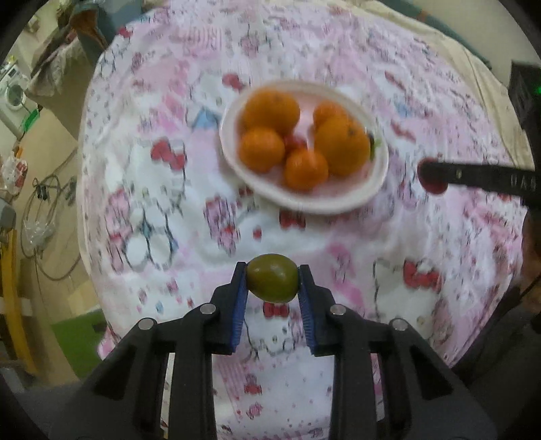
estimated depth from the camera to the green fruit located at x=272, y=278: 4 inches
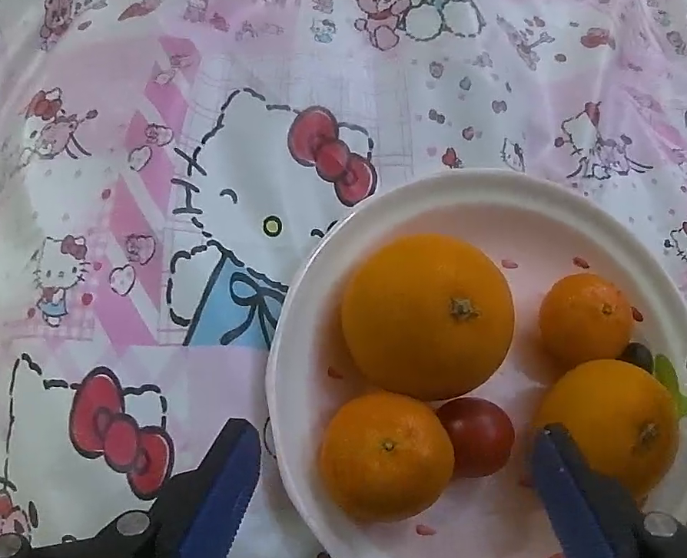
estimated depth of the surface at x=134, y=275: 7 inches
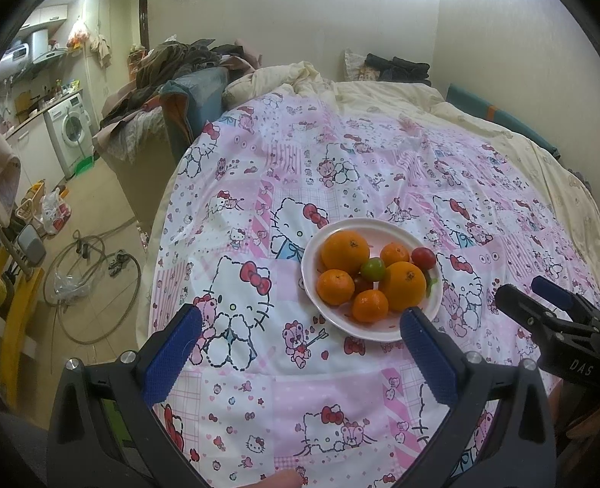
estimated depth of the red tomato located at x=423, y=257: 12 inches
